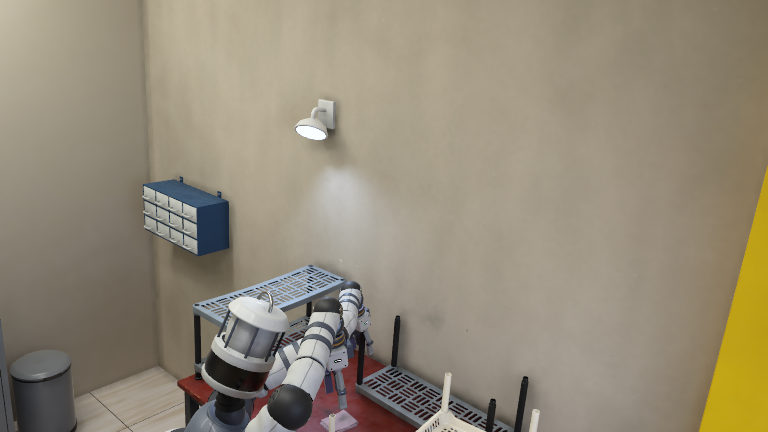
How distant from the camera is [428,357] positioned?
222.9 centimetres

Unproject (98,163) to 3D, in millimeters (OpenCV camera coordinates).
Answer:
(-1370, -252, 3069)

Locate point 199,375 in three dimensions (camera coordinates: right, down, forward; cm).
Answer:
(-63.4, 54.8, 219.9)

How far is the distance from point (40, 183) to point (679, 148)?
2636 millimetres

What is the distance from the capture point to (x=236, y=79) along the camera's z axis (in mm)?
2656

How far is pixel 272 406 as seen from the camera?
125.2 cm

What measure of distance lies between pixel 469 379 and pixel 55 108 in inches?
84.92

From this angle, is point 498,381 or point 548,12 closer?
point 548,12

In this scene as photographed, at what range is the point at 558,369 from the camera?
6.199 feet

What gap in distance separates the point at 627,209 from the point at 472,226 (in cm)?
49.3

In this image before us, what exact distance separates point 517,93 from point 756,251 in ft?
2.446

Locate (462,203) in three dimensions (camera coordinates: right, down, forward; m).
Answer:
(0.246, -0.039, 2.008)

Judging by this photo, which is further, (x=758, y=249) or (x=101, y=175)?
(x=101, y=175)

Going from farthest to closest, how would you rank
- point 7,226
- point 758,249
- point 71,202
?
point 71,202
point 7,226
point 758,249

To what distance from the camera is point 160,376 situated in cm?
352.8

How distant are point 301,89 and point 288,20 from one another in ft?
0.844

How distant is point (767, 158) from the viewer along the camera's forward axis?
1428mm

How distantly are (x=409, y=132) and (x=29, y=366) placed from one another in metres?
2.062

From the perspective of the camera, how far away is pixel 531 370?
6.409 ft

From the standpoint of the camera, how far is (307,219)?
8.274 ft

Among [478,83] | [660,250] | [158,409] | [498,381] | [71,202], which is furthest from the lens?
[158,409]

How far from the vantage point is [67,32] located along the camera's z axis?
281.5 cm

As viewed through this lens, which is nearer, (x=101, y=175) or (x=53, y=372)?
(x=53, y=372)
